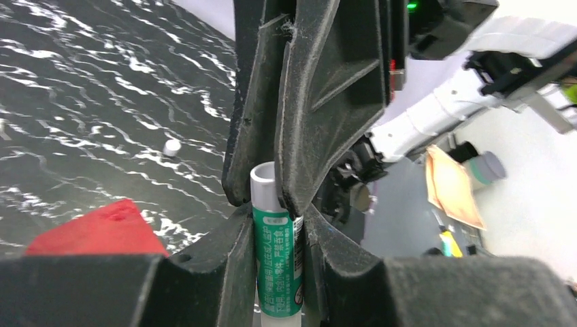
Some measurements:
### Using depth, how far is point <478, 202> from point <379, 86>? Measure in inches.
Close to 113.6 inches.

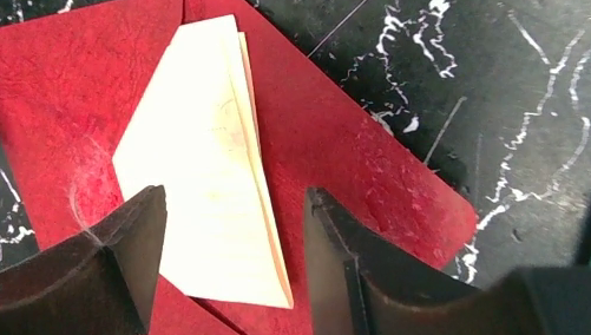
### Using depth, how far is point <21, 250> from point <310, 119>? Measure in inches.
Close to 6.8 inches.

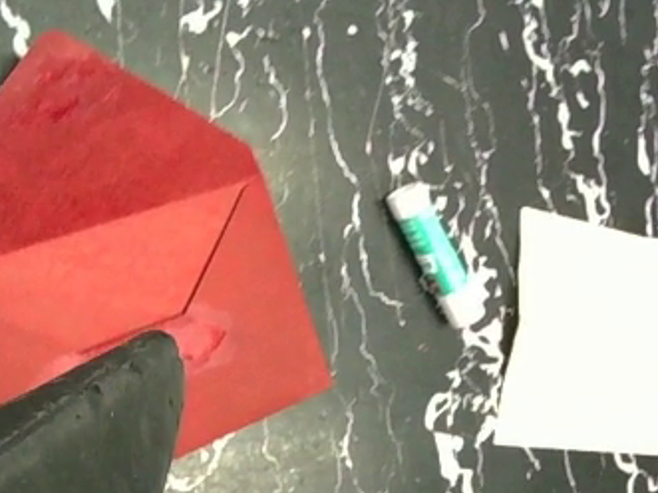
### Using depth, how far is point <231, 128> from point <229, 273>? Measure in inches.
Close to 2.7 inches.

